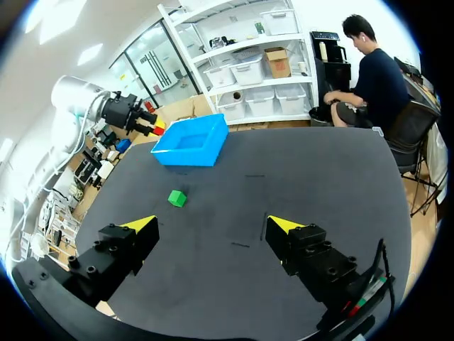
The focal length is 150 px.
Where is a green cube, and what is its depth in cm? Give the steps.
Location: (176, 198)
Endpoints: (169, 194), (185, 202)
Size in pixels = √((185 − 169)² + (202 − 194)²) = 18 px
Physical size ≈ 4.5 cm
Distance from the camera = focal length × physical size ÷ size in pixels = 150 × 4.5 ÷ 18 = 37.5 cm
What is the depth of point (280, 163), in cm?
33.8
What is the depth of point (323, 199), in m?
0.235
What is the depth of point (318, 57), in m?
0.969
